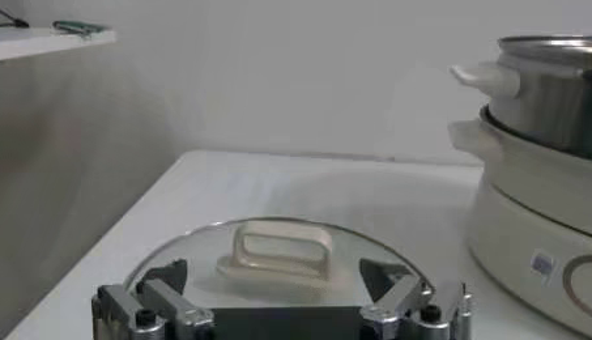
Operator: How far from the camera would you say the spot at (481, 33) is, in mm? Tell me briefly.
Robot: The spot at (481, 33) has a depth from the camera of 680 mm.
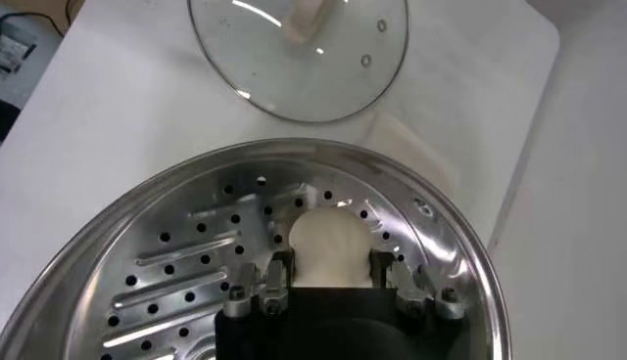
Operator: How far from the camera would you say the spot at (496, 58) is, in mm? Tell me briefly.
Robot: The spot at (496, 58) has a depth from the camera of 493 mm.
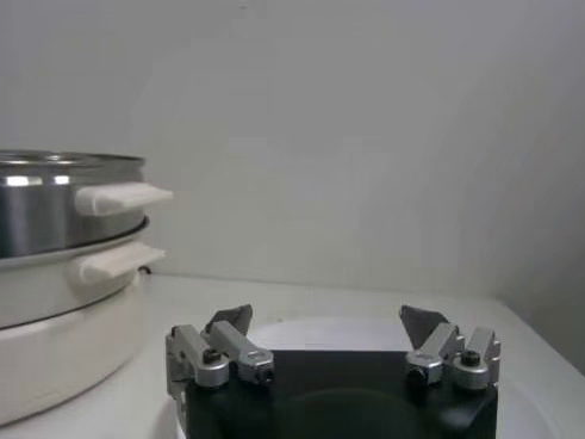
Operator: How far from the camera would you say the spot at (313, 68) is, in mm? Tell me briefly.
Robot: The spot at (313, 68) has a depth from the camera of 632 mm.
